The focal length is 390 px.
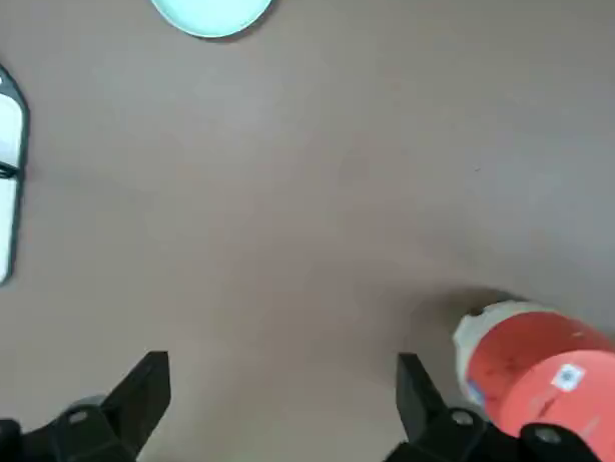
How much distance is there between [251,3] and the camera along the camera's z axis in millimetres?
516

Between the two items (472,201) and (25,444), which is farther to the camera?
(472,201)

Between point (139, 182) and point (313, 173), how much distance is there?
0.848 feet

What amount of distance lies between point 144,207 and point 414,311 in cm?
43.4

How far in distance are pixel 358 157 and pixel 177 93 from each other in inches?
10.67

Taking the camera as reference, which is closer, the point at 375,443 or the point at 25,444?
the point at 25,444

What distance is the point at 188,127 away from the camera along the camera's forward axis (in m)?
0.556

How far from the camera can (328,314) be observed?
0.593 m

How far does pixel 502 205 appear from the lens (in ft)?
1.795

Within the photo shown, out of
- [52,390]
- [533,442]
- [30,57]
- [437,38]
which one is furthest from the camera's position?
[52,390]

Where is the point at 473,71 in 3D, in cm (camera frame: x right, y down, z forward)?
(22.2, -21.3, 51.8)

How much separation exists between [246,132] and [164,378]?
0.456m

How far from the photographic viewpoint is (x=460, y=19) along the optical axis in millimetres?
508

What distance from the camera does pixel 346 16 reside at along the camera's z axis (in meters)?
0.516

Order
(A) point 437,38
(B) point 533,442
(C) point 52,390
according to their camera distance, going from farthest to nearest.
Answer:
(C) point 52,390 → (A) point 437,38 → (B) point 533,442

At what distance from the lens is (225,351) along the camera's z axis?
0.616m

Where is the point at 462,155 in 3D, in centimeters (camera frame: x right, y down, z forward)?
(21.4, -10.4, 53.8)

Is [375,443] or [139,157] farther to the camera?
[375,443]

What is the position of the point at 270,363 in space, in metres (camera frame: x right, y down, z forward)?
(-0.058, 0.210, 0.615)

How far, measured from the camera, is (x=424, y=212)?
0.556m

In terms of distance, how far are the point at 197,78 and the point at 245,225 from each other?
0.218 metres

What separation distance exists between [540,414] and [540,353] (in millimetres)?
63

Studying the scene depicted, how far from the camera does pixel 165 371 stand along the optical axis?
144mm
